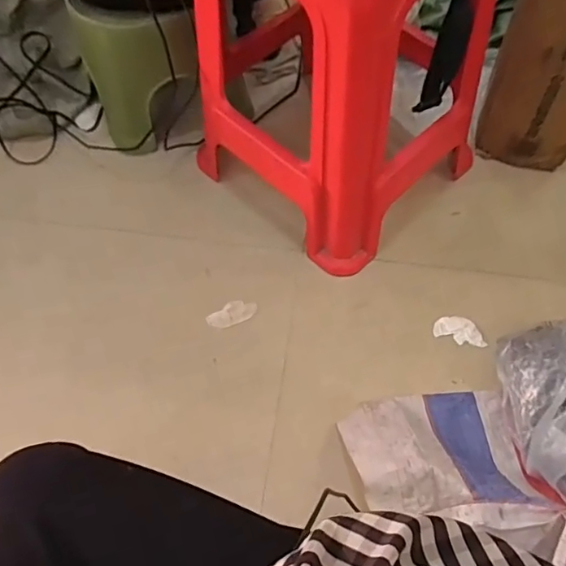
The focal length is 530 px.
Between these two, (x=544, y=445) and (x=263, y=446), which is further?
(x=263, y=446)

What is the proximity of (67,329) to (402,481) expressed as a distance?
619 mm

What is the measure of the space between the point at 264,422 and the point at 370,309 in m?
0.265

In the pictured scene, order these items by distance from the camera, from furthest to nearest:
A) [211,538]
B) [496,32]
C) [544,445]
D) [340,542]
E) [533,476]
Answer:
[496,32]
[533,476]
[544,445]
[211,538]
[340,542]

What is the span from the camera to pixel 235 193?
1.064m

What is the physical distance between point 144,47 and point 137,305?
1.455 ft

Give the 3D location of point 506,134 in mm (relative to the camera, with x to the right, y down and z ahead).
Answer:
(437, -278, 1045)

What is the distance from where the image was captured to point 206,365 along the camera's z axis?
86.8 centimetres

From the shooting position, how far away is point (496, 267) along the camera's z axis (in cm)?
96.6

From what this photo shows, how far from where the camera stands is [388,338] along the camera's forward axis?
2.895 feet

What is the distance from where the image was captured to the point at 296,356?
873 millimetres

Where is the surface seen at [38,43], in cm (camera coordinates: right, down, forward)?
(-48.4, -46.6, 120.5)

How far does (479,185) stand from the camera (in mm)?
1052

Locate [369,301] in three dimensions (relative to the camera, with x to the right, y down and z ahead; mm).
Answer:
(152, 38, 904)

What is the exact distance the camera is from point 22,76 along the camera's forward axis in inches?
48.15

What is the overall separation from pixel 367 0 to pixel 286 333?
486mm

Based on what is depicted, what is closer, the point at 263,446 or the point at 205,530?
the point at 205,530

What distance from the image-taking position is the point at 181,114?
1.089 meters

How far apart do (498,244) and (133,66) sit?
2.393ft

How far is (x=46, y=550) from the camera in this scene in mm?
354

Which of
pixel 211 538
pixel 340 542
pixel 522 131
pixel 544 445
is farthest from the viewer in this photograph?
pixel 522 131

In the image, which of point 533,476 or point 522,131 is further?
point 522,131

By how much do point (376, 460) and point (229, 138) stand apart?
0.585 m
